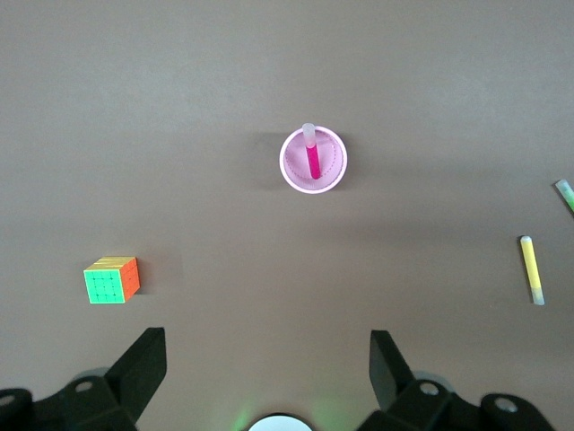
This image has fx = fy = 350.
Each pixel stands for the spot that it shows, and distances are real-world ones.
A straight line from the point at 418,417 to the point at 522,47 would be 598 millimetres long.
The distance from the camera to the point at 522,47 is 505 millimetres.
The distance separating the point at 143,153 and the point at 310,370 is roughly 488 millimetres.
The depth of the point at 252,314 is 628 millimetres.
